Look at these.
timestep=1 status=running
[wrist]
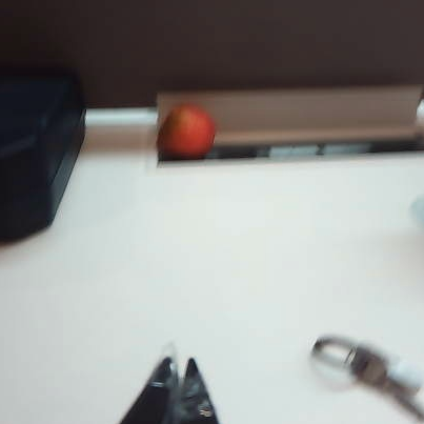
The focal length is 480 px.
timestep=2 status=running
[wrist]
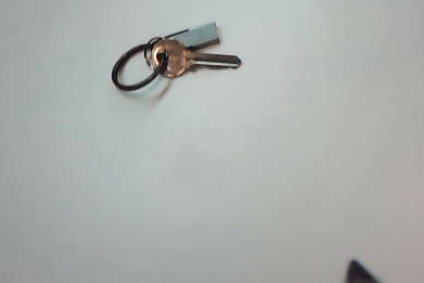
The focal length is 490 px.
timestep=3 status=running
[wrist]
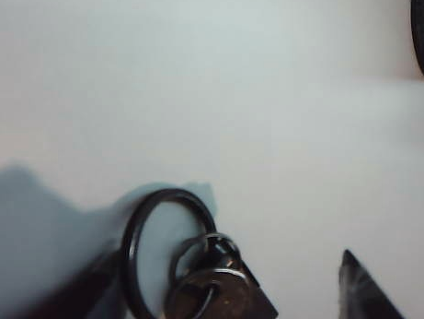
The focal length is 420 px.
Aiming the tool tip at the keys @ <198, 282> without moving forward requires 11 mm to the left and 21 mm down.
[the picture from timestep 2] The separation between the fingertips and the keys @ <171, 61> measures 204 mm.
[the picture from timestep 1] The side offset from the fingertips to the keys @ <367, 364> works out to 102 mm to the right.
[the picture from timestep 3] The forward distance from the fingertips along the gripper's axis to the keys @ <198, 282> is 12 mm.
